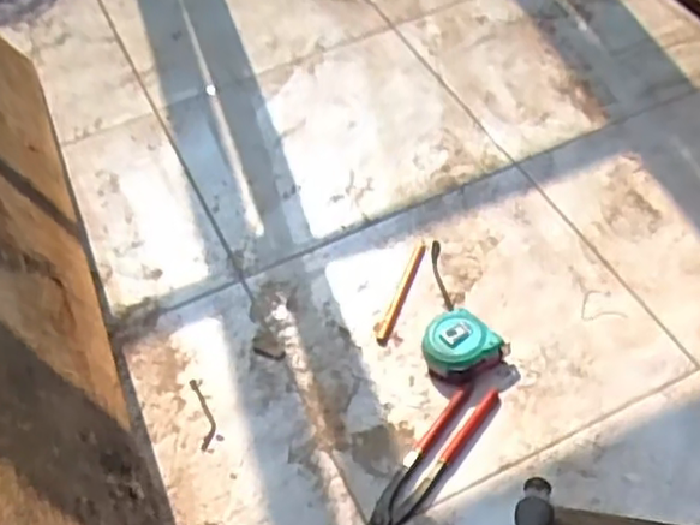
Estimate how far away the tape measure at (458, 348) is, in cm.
93.6
